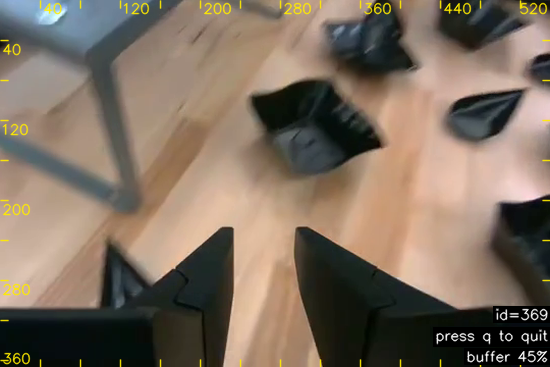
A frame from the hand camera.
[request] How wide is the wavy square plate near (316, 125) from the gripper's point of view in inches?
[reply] 3 inches.
